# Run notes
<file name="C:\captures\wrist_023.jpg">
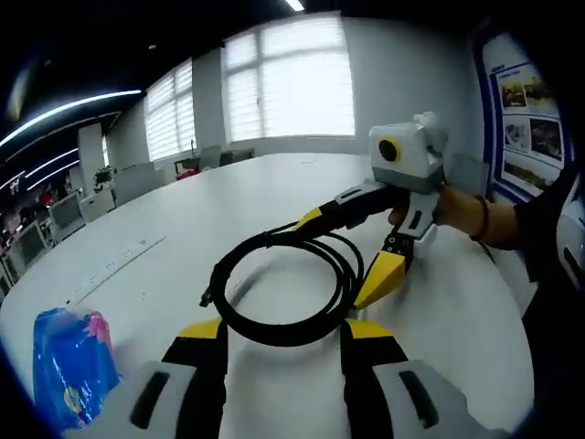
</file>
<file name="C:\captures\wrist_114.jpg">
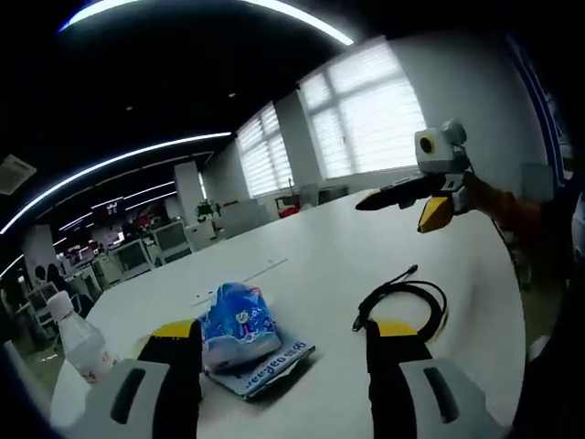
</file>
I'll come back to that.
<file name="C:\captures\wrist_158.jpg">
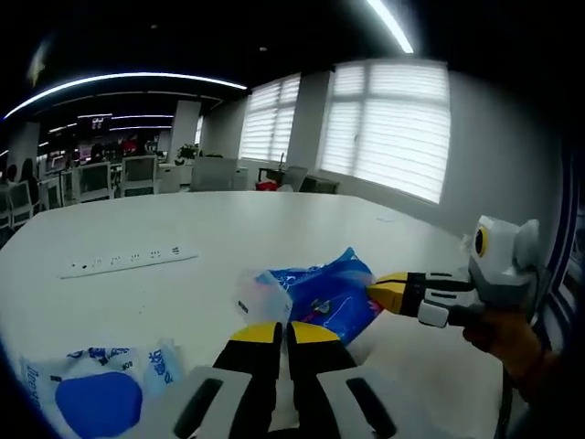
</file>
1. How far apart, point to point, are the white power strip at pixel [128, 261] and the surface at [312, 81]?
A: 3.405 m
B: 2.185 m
A
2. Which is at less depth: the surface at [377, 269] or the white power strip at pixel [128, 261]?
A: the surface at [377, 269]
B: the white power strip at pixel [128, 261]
B
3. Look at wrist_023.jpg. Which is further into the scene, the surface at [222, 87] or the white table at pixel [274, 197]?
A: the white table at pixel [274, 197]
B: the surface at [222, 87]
B
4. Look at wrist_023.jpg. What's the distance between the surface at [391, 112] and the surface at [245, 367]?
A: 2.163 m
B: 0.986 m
A
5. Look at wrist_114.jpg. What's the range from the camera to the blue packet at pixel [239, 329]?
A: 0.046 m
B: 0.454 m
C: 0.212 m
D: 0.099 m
C
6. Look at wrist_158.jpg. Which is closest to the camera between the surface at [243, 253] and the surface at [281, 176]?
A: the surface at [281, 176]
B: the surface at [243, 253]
B
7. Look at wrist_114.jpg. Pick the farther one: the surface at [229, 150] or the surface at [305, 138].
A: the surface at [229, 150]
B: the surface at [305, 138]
A
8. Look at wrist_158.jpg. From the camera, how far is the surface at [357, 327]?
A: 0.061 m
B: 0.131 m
B
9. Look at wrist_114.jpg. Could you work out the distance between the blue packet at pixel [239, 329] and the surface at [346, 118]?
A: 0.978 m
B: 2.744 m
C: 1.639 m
B
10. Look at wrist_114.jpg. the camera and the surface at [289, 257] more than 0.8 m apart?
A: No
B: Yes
A
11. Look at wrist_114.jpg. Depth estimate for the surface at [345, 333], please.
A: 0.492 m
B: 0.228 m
B
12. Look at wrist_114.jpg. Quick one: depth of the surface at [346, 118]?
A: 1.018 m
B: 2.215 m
B
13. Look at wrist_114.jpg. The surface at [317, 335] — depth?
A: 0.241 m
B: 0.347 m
A
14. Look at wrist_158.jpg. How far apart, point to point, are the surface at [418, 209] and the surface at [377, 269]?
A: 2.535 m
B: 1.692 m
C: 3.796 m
B
